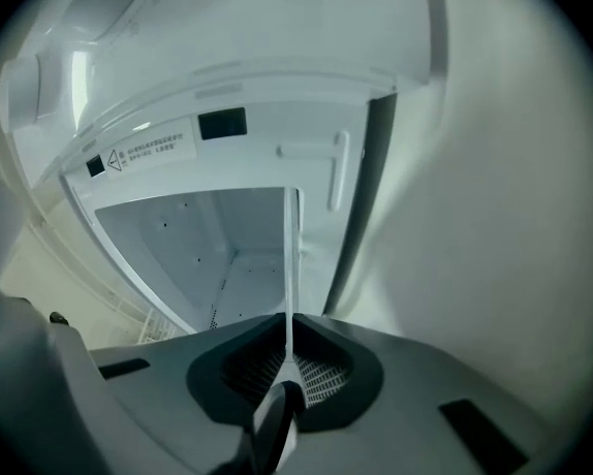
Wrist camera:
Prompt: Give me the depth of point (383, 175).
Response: That's 8.4 centimeters.

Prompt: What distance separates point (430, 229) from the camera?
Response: Somewhere near 5.6 centimeters.

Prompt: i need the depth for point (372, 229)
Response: About 10.3 centimeters from the camera.

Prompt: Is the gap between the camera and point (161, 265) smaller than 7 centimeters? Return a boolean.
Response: false

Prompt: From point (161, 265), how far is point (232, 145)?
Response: Estimated: 19.6 centimeters.

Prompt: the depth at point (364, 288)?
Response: Point (364, 288) sits about 11.8 centimeters away.

